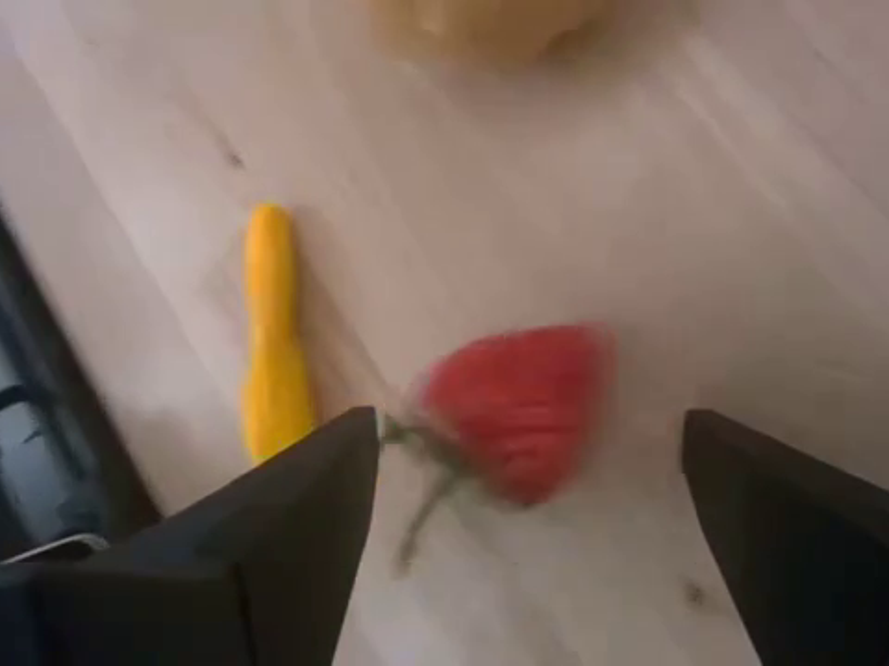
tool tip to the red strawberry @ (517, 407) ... 6 millimetres
